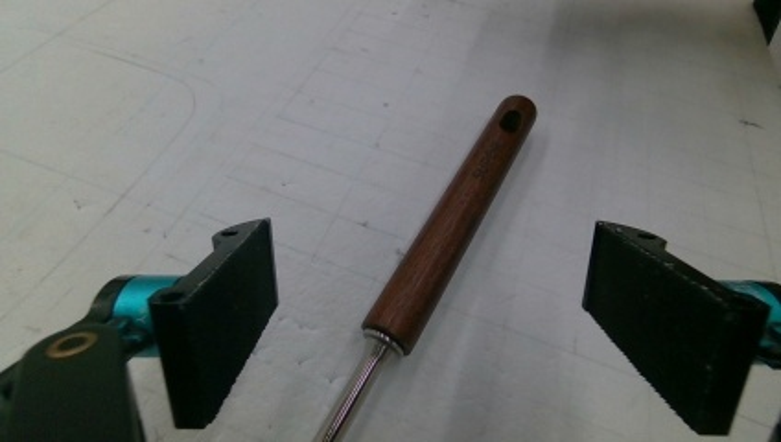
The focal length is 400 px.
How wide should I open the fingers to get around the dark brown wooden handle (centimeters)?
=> 1.7cm
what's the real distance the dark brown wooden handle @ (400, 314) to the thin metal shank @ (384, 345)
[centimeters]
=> 1.6cm
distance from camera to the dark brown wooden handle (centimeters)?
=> 11.9cm
